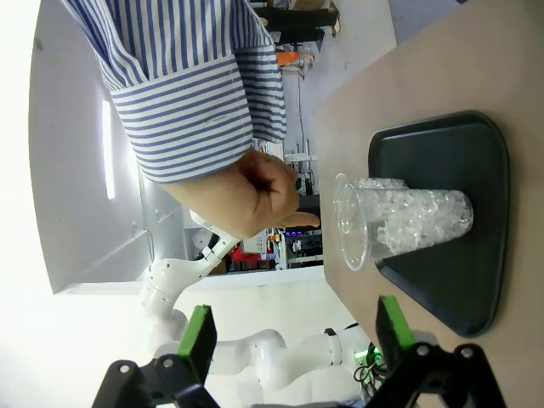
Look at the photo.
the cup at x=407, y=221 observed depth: 0.28 metres
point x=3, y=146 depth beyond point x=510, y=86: 1.25 metres
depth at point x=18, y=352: 1.21 metres
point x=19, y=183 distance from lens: 1.46 metres
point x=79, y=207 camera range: 2.19 metres
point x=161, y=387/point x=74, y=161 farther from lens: point x=74, y=161
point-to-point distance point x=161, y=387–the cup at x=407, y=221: 0.27 metres
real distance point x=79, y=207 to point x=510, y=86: 2.64 metres
